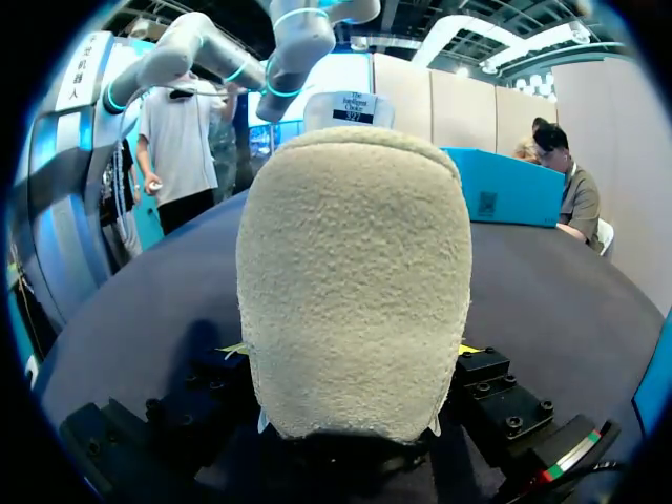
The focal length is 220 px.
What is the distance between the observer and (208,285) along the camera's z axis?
8.13 inches

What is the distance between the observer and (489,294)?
0.184m

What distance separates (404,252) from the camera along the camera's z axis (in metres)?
0.052

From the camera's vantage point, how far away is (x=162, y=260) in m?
0.260

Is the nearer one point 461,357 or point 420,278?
point 420,278

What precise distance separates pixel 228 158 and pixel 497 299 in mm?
2513

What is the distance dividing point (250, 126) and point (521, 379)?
220.5 cm

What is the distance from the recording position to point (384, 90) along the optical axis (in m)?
1.537

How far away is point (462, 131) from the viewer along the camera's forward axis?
1.819 metres

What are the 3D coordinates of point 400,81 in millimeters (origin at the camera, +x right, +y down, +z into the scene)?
(457, -1635, 1526)

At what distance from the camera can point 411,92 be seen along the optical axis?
1608 mm

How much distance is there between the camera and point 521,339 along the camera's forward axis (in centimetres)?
12.8

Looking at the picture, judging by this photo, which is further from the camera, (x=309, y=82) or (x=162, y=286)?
(x=309, y=82)

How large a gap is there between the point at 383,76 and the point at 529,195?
185.6cm

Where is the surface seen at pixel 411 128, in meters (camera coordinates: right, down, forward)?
(0.566, -1.224, 1.781)

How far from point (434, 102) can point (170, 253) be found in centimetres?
239.5

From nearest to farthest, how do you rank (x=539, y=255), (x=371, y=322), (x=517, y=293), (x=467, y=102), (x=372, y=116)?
(x=371, y=322) < (x=372, y=116) < (x=517, y=293) < (x=539, y=255) < (x=467, y=102)

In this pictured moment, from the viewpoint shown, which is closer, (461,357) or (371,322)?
(371,322)

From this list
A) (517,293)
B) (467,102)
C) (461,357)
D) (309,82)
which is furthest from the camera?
(467,102)

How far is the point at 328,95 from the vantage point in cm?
14.1

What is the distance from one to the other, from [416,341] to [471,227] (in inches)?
14.44

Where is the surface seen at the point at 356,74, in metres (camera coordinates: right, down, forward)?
(0.044, -1.512, 1.352)

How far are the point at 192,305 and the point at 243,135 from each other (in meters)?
2.298
